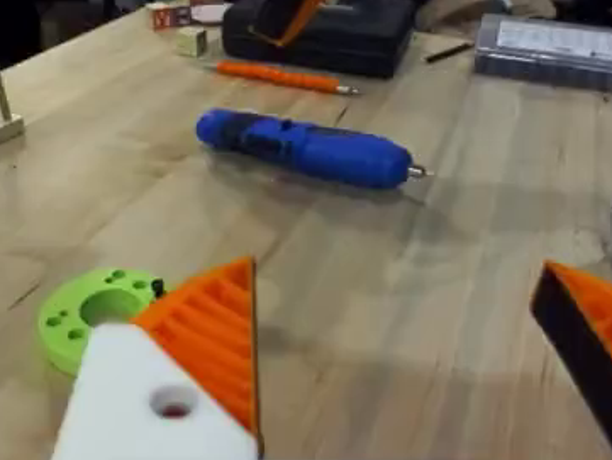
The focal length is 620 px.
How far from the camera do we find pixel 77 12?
88.23 inches

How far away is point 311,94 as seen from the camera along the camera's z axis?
2.446ft

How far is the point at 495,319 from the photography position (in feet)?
1.417

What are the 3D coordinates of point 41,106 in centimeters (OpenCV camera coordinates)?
(-29.9, -14.0, 67.9)

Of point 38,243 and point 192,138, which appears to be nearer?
point 38,243

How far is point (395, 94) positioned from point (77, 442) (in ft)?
2.265

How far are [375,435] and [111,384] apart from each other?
241mm

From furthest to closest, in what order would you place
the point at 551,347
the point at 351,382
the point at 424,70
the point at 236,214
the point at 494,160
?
the point at 424,70 > the point at 494,160 > the point at 236,214 > the point at 551,347 > the point at 351,382

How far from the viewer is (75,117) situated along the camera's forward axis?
65.9 cm

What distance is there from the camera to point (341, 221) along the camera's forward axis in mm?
521

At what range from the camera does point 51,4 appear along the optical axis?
238.1cm

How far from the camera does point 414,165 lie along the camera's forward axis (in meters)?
0.593

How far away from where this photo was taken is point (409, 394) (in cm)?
37.1

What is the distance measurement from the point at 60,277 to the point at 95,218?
0.079 metres

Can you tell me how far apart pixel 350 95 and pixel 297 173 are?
0.668 ft

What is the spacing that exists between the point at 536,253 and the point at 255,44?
0.479 m

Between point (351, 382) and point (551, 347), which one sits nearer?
point (351, 382)

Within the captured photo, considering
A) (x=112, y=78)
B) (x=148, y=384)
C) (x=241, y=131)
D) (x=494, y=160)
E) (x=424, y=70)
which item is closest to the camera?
(x=148, y=384)

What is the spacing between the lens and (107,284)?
40.1cm

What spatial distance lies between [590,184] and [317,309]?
325 mm

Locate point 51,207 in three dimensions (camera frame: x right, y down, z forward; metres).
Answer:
(-0.217, -0.019, 0.511)

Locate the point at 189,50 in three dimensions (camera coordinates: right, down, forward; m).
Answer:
(-0.160, -0.244, 0.837)

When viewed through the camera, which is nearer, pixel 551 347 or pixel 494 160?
pixel 551 347
